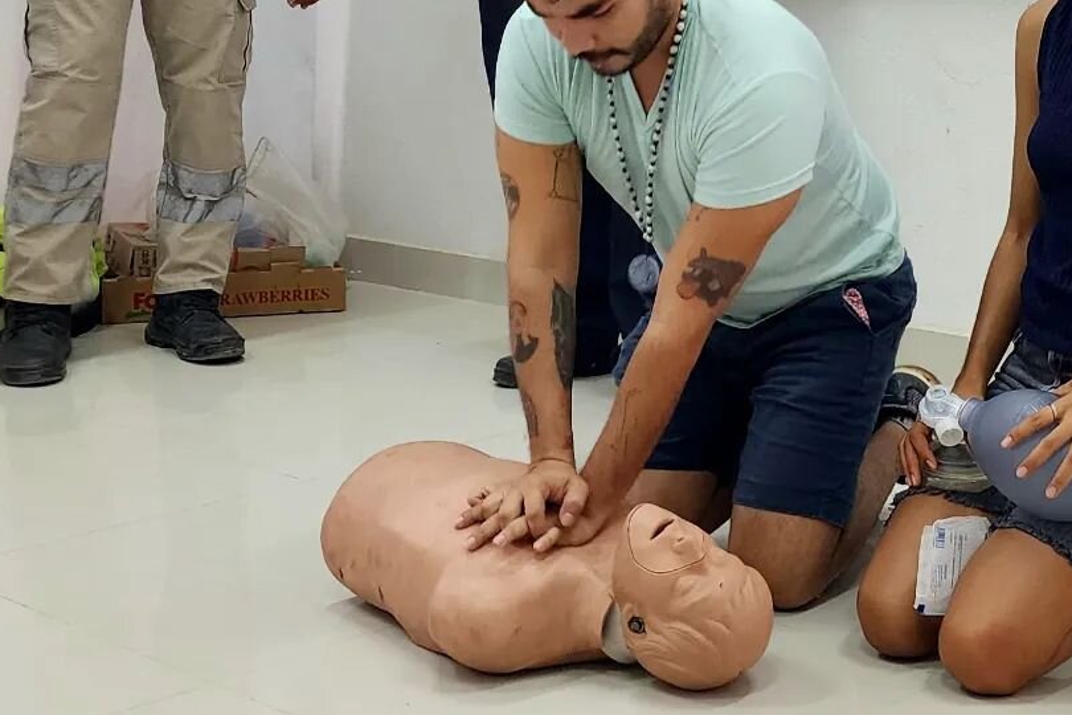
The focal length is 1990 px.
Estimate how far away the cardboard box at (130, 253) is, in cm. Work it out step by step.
Edge pixels: (132, 222), (132, 278)
True size ≈ 10.9 cm
Apparent size = 278 - 222 = 56 px
Distance = focal length × true size / apparent size = 1990 × 10.9 / 56 = 387.3 cm
